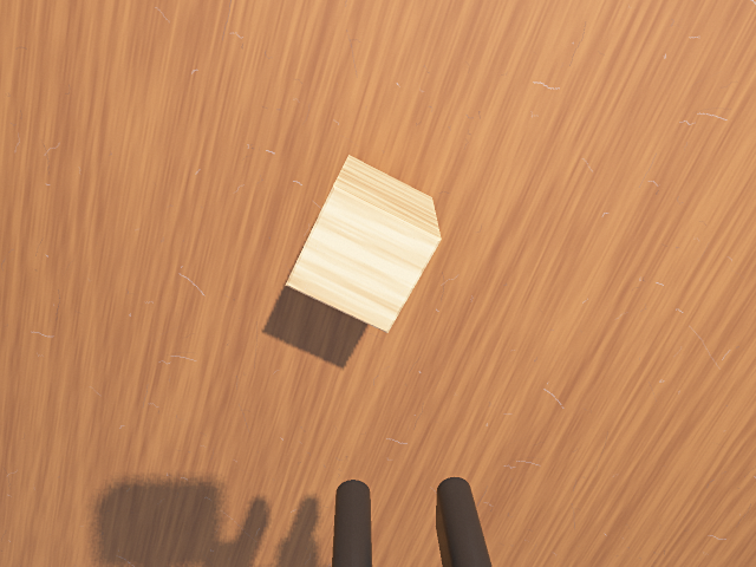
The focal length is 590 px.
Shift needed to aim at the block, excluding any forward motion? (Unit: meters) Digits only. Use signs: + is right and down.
(-0.008, -0.044)

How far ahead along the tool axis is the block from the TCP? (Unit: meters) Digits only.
0.110

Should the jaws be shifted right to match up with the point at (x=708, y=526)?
Yes.

